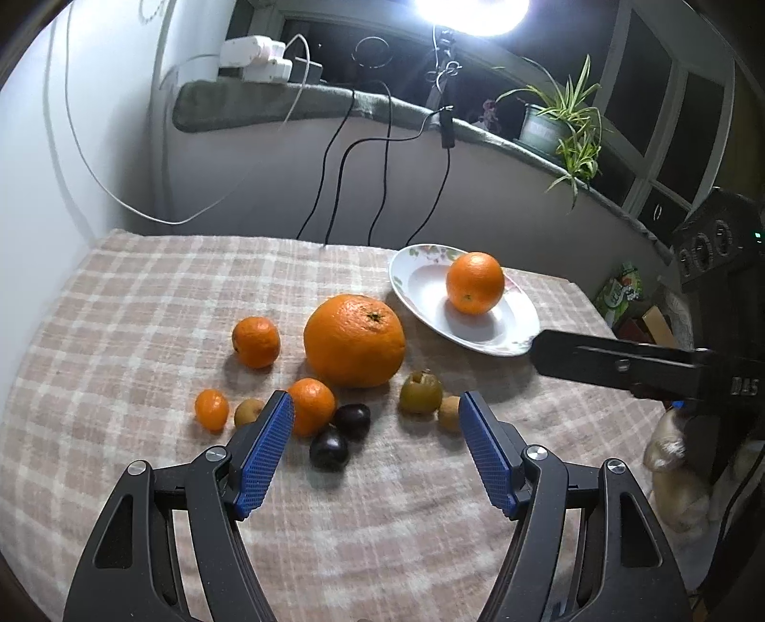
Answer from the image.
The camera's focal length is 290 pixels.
Question: If you could just squeeze the mandarin at pixel (256, 342) through an opening, would the big orange at pixel (354, 341) make it through that same opening?
Answer: no

Question: If I put my fingers on the left side of the greenish fruit at pixel (421, 393), from the camera's view, are they between the greenish fruit at pixel (421, 393) and the mandarin at pixel (256, 342)?
Answer: yes

Question: Comparing the mandarin at pixel (256, 342) with the big orange at pixel (354, 341), is it an error to call the mandarin at pixel (256, 342) the larger one?
Answer: yes

Question: Two claims: the mandarin at pixel (256, 342) is to the left of the greenish fruit at pixel (421, 393), or the mandarin at pixel (256, 342) is to the right of the greenish fruit at pixel (421, 393), from the camera's view. Which direction appears in the true claim: left or right?
Answer: left

